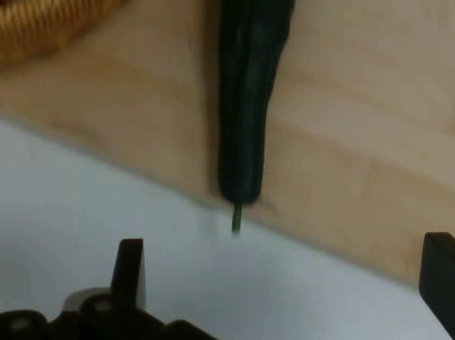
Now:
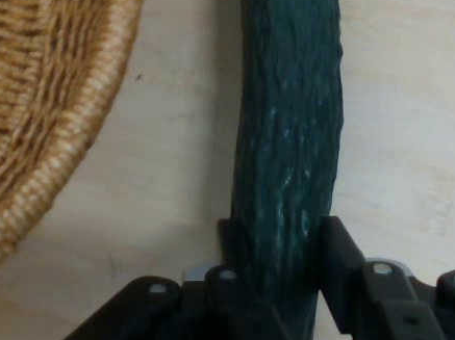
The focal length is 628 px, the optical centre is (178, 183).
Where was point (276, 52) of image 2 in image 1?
out of view
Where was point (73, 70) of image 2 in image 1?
out of view
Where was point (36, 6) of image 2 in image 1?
out of view
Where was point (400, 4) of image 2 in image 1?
out of view
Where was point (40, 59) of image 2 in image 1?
out of view
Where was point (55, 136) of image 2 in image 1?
out of view
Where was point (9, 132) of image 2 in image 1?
out of view
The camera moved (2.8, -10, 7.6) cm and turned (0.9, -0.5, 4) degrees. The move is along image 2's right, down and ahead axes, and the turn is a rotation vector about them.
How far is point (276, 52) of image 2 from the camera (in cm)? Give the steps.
Match in image 1: out of view, so can't triangulate
Depth by eye ≈ 19.0 cm
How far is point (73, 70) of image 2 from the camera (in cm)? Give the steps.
Match in image 1: out of view, so can't triangulate
Depth by eye ≈ 24.5 cm
